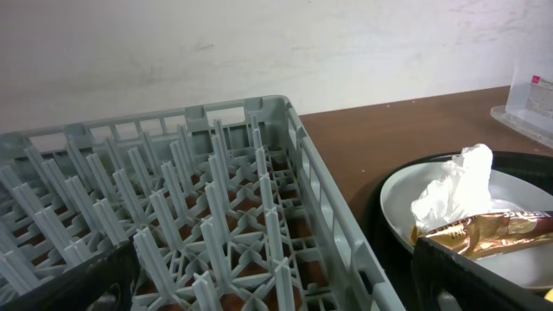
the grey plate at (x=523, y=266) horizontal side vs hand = Right
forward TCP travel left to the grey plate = 118mm
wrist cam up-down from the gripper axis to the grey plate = 136mm down
